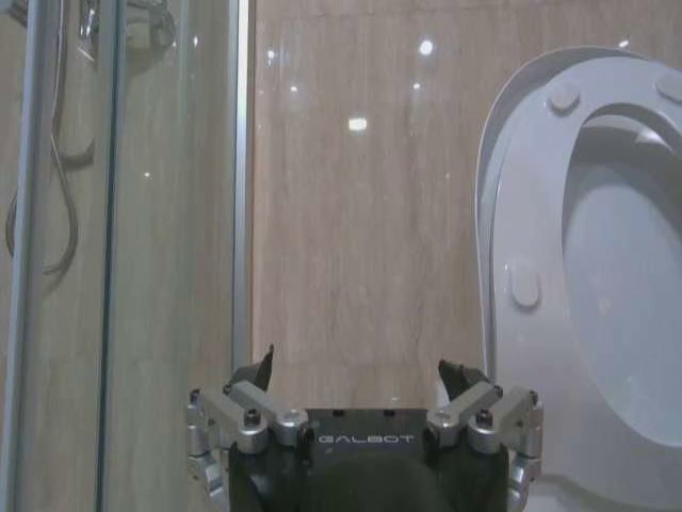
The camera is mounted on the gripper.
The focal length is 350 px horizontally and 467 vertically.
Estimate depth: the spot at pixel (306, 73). 800 mm.
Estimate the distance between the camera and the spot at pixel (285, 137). Roughly 791 mm.
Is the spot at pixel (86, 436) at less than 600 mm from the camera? Yes
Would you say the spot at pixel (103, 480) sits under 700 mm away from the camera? Yes
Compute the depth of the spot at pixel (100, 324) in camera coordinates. Somewhere near 411 mm.
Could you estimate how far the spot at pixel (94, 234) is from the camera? The depth is 404 mm.
